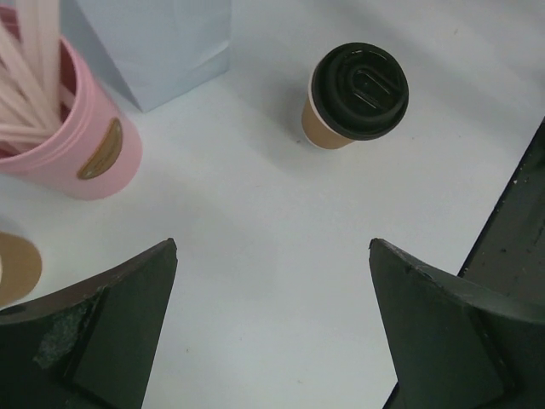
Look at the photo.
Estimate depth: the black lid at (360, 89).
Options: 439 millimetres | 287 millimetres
287 millimetres
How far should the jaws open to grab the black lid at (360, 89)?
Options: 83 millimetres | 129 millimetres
83 millimetres
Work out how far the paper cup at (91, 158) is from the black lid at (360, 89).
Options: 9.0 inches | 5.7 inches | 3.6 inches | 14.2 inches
9.0 inches
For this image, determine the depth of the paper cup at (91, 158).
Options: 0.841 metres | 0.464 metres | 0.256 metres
0.256 metres
